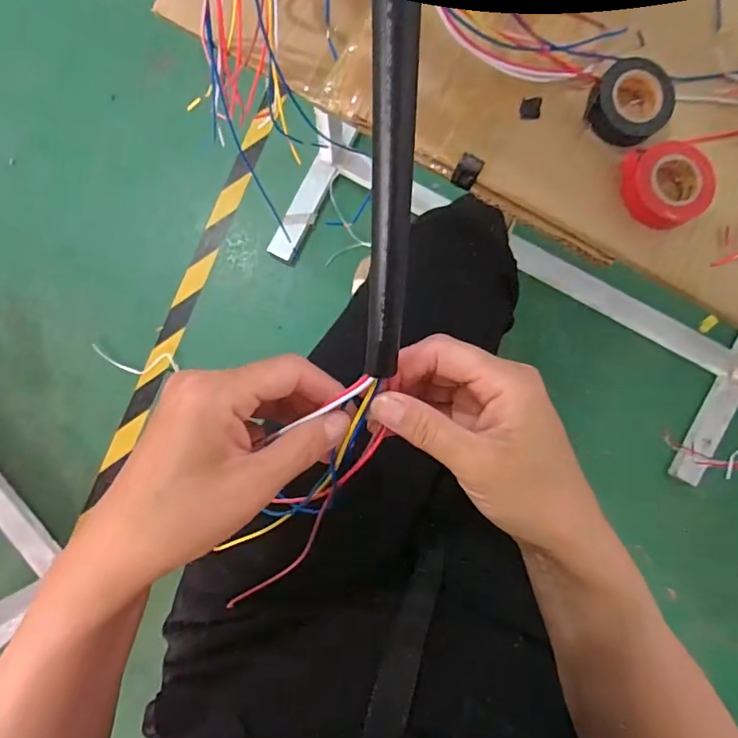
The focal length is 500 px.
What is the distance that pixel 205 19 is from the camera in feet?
1.17

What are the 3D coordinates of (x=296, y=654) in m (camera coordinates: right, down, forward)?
(-0.049, 0.192, 0.336)

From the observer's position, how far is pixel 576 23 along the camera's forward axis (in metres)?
0.37

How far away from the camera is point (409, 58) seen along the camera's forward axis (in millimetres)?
150

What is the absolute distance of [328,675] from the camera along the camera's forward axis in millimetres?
323

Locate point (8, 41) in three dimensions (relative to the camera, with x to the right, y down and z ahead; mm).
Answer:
(-676, -613, 936)

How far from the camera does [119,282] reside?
0.99 meters

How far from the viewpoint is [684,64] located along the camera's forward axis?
36.7 centimetres

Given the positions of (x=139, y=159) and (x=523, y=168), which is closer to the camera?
(x=523, y=168)

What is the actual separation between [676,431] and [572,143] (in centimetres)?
80.9

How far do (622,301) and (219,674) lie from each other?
0.93m

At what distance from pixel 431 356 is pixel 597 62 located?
0.952 feet

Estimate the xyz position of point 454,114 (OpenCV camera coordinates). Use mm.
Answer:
(61, -183, 359)

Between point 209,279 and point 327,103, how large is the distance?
0.68 m

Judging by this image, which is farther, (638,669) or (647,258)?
(647,258)

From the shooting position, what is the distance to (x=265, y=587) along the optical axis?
370mm

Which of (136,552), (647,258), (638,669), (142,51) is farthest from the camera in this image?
(142,51)

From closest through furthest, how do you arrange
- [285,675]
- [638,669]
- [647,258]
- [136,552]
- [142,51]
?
[136,552], [638,669], [285,675], [647,258], [142,51]

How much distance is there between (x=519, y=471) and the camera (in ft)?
0.73

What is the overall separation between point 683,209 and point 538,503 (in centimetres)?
25.3

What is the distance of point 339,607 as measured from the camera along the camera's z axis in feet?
1.13

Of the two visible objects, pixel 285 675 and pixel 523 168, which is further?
pixel 523 168

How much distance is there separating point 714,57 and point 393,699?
19.79 inches
